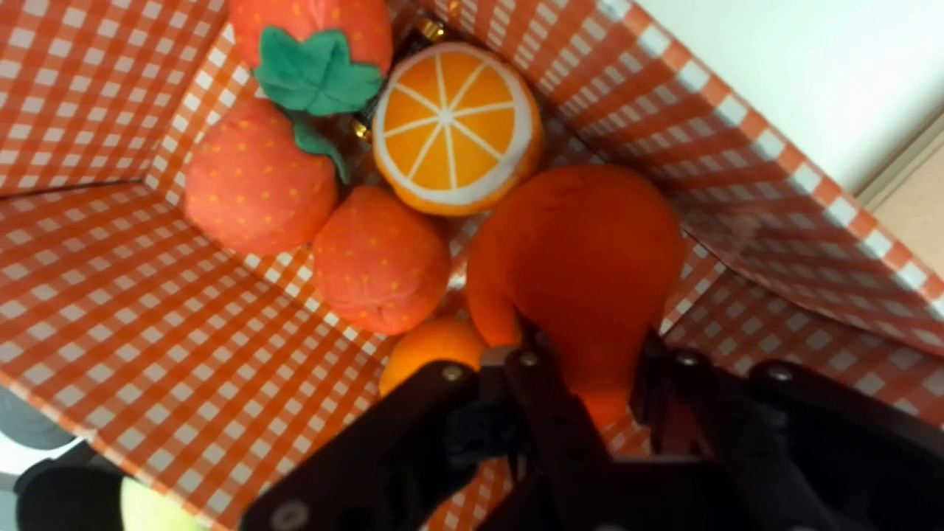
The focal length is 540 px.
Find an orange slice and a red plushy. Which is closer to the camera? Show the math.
Orange slice: at (450, 125), depth ≈ 16.6 cm
Red plushy: at (582, 243), depth ≈ 13.7 cm
Compare the depths: 13.7 < 16.6
Closer: red plushy
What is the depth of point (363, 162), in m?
0.21
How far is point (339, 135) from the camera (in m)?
0.21
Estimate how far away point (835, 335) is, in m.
0.16
